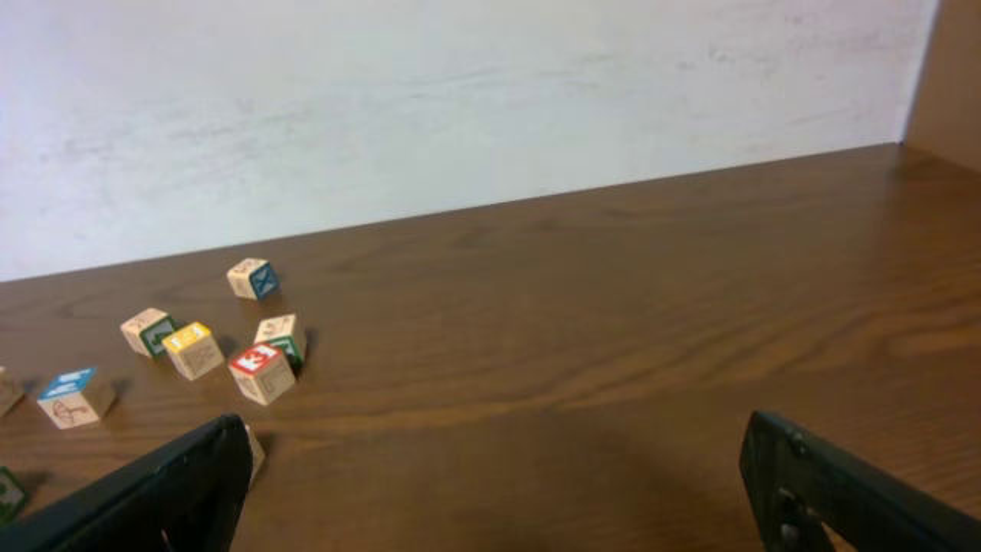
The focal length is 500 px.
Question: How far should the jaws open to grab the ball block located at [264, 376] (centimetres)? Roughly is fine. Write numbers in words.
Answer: Four centimetres

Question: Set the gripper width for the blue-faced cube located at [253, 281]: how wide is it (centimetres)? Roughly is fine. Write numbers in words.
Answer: Four centimetres

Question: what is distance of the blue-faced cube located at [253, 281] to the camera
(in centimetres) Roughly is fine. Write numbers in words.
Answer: Forty-eight centimetres

